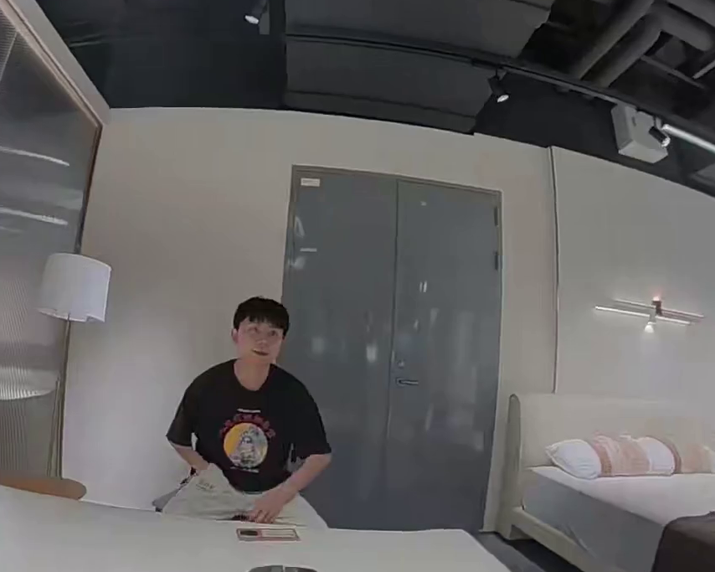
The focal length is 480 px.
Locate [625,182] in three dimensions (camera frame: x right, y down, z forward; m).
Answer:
(2.186, -0.905, 3.507)

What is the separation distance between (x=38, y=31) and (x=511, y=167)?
3.14m

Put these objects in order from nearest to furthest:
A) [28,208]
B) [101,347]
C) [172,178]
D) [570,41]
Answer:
1. [28,208]
2. [101,347]
3. [172,178]
4. [570,41]

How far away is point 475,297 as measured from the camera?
313.1 cm

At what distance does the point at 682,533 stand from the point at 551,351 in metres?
1.87

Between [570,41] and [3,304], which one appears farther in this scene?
[570,41]

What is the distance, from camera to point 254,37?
127.73 inches

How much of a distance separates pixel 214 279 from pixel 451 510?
2.14 m

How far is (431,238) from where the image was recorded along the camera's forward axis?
3160 millimetres

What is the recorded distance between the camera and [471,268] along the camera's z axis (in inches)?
124.63

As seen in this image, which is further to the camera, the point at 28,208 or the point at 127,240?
the point at 127,240

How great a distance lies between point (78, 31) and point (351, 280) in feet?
9.88

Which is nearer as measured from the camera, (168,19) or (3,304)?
(3,304)

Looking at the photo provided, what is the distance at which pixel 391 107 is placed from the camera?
315.4 centimetres

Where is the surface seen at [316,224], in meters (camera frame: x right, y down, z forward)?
(-0.255, -0.401, 3.053)

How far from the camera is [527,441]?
9.016 feet

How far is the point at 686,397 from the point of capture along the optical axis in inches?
127.09

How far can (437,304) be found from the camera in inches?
121.21

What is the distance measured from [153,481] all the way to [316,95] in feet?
8.86

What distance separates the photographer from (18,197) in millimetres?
2054

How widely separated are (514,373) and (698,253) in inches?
85.48

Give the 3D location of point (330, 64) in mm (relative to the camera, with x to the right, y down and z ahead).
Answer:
(-132, -1352, 2725)

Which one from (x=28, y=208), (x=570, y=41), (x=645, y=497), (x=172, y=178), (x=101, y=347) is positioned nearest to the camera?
(x=645, y=497)
